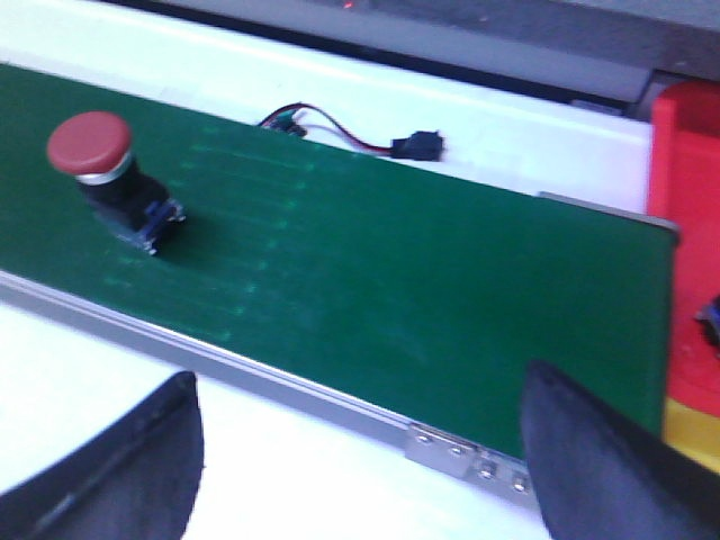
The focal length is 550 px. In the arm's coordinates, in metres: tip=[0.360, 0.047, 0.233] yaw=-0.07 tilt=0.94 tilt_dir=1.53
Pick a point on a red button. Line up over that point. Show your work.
Red button: pixel (91, 143)
Spot straight below the gripper: (385, 519)
Offset right in the picture ≈ -0.121 m
Offset up in the picture ≈ 0.139 m
Picture right, in the arm's axes = (cos(yaw), sin(yaw)) = (cos(-0.07), sin(-0.07)) = (0.998, -0.070)
Picture up, in the arm's axes = (-sin(yaw), cos(yaw)) = (0.070, 0.998)
Move = offset right * picture right + offset up * picture up = -0.121 * (0.998, -0.070) + 0.139 * (0.070, 0.998) = (-0.111, 0.147) m
New position = tip + move = (0.360, 0.047) + (-0.111, 0.147) = (0.249, 0.194) m
Distance to move = sqrt((-0.111)^2 + 0.147^2) = 0.184 m
Lined up before moving (within 0.02 m)? 0.184 >= 0.02, so no
